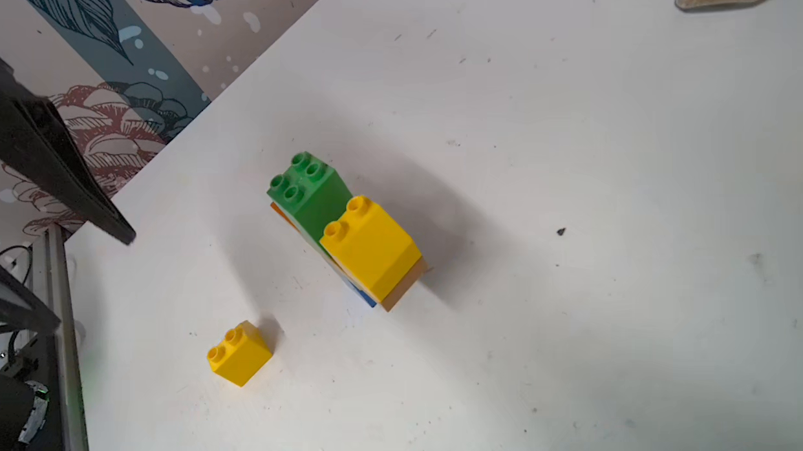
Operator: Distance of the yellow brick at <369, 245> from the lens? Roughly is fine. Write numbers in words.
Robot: Twenty-one centimetres.
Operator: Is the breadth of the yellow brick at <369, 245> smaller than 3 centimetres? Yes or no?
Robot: No.
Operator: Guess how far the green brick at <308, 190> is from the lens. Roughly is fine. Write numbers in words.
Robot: Twenty-three centimetres.
